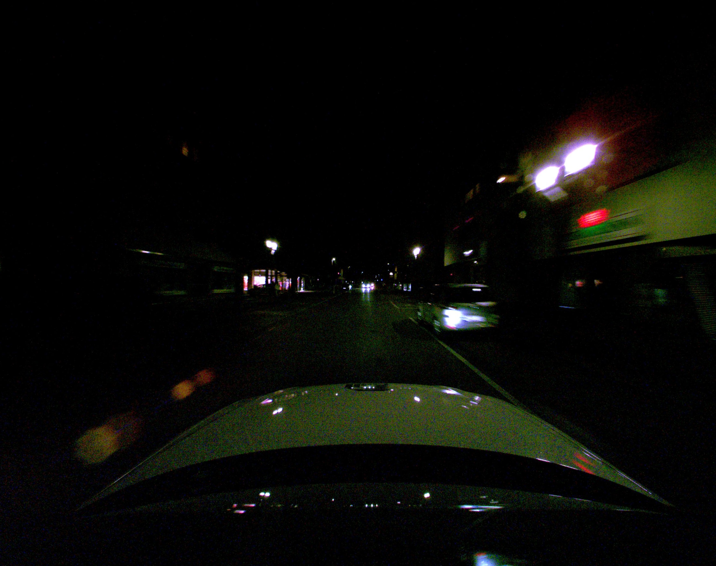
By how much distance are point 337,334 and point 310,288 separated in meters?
49.7

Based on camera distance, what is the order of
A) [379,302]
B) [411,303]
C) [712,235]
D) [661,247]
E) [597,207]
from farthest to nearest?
[379,302] > [411,303] > [597,207] > [661,247] > [712,235]

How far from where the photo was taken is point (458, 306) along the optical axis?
7050 mm

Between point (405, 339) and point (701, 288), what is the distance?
6.98m

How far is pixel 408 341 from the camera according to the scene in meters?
7.05

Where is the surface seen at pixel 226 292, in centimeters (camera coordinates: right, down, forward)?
(-1180, 93, 2321)

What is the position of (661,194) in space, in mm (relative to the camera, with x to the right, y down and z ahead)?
(7494, -2160, 6729)

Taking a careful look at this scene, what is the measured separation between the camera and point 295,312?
14342 millimetres

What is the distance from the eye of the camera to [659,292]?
682 centimetres

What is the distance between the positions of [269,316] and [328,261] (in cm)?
5568

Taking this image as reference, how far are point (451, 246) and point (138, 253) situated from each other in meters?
22.0

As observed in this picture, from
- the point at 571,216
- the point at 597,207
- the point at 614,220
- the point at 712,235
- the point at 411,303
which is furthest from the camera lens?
the point at 411,303

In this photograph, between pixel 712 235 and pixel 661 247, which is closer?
pixel 712 235

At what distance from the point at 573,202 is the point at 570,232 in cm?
116

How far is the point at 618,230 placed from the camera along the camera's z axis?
7.64 m

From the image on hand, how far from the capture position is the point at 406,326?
954cm

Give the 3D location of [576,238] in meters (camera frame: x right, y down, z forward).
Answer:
(7.31, -1.45, 9.18)

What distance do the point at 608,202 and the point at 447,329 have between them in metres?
6.49

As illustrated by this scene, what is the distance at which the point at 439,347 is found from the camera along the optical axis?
6535mm

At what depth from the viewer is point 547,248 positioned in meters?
10.9

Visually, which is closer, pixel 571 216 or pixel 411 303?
pixel 571 216

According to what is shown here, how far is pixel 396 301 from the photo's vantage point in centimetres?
2201

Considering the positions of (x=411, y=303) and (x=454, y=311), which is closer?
(x=454, y=311)
